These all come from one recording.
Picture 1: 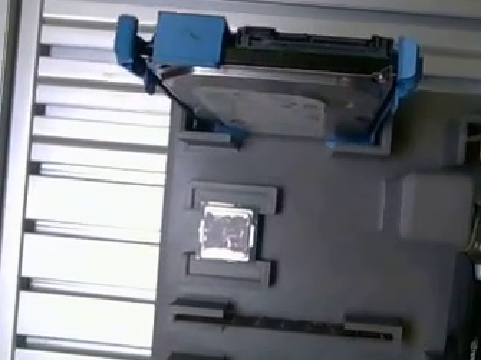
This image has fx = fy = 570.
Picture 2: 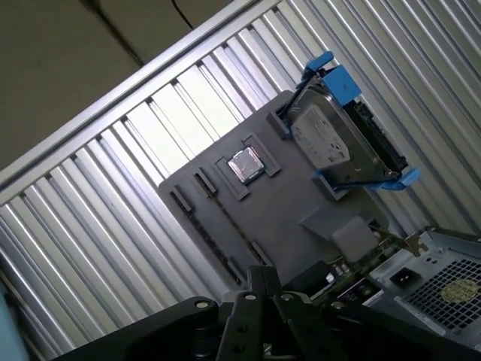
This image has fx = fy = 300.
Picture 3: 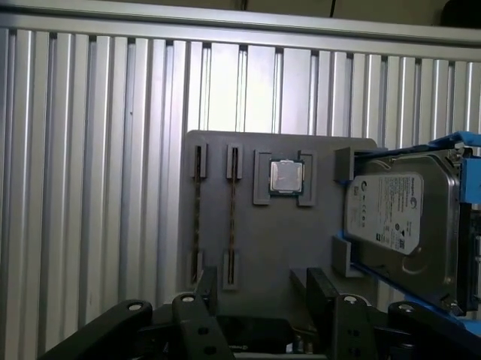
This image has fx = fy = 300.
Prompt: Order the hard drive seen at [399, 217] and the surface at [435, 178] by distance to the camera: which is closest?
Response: the surface at [435, 178]

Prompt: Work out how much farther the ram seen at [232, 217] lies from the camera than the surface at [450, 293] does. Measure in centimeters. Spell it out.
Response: thirteen centimetres

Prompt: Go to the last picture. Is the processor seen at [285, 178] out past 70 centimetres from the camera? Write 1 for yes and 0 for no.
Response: 0

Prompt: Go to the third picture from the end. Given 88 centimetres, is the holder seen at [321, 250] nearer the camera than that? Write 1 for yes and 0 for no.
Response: 1

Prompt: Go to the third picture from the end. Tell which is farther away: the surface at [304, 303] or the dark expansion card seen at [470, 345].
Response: the surface at [304, 303]

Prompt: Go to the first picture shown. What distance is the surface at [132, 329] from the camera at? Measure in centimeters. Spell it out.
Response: thirty-eight centimetres

